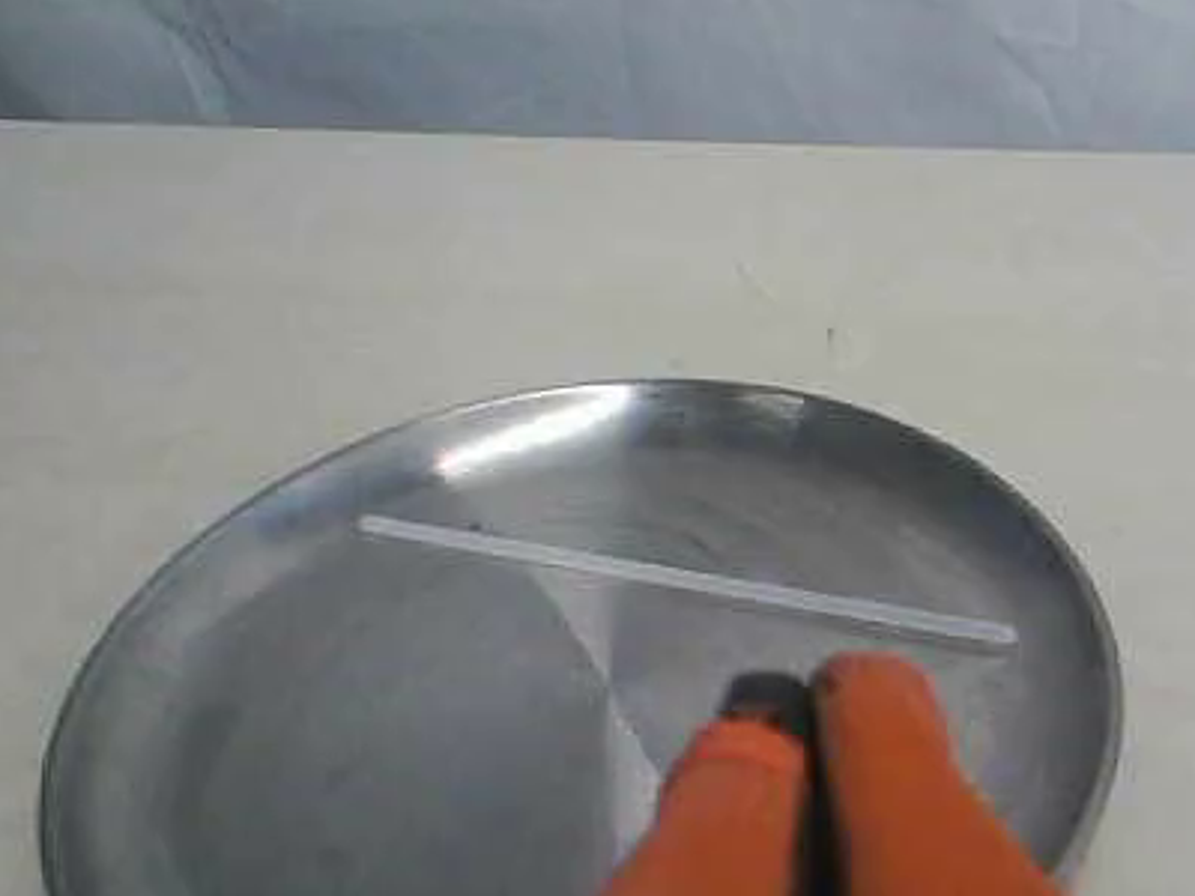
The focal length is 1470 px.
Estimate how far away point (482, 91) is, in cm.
80.1
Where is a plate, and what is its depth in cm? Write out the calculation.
Position in the image: (362, 748)
Endpoints: (47, 878), (1057, 536)
Apparent span = √((1057 − 47)² + (878 − 536)²) = 1066 px
Physical span ≈ 26.6 cm
Distance = focal length × physical span / apparent span = 1470 × 26.6 / 1066 = 36.7 cm
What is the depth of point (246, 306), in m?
0.575
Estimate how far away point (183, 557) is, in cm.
42.2
